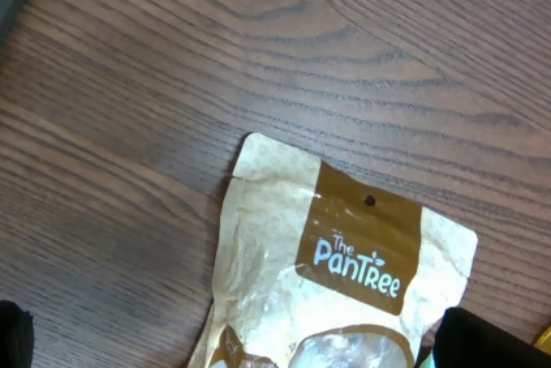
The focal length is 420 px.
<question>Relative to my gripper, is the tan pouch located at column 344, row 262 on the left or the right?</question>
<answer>right</answer>
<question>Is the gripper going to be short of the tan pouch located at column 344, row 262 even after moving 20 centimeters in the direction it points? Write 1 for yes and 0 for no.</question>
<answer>0</answer>
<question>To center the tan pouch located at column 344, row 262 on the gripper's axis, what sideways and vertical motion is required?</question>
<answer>right 6.0 centimeters / down 6.2 centimeters</answer>
